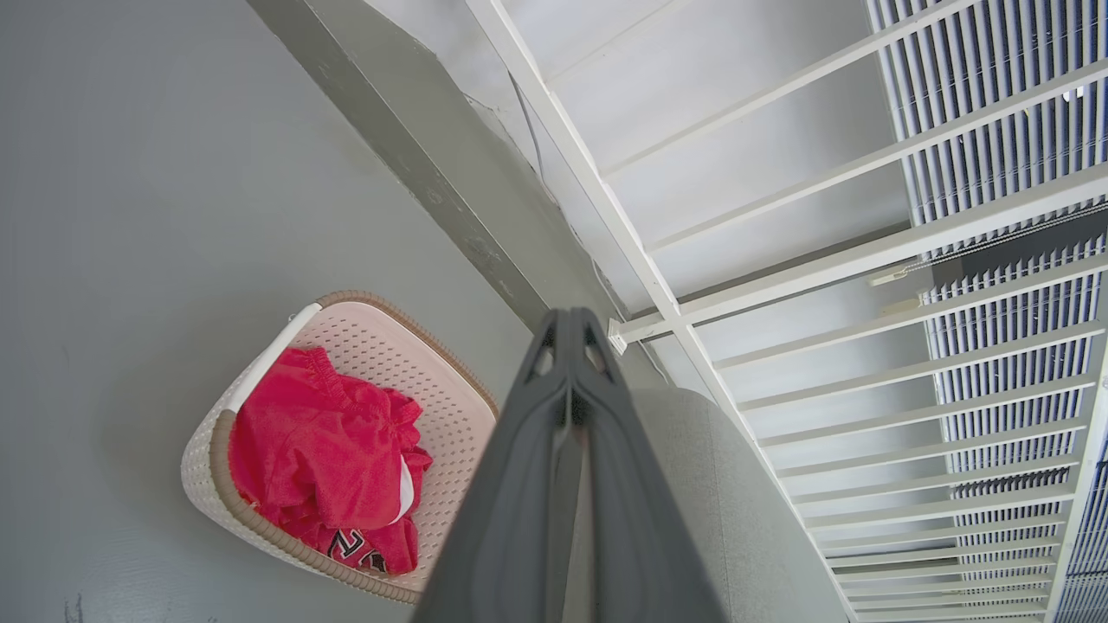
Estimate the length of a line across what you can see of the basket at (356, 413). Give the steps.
Physical size ≈ 23.1 cm
Edges: (283, 560), (405, 316)
Size in pixels = √((405 − 283)² + (560 − 316)²) = 273 px
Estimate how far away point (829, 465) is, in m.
1.21
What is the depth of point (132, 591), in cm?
29.0
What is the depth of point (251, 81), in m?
0.52
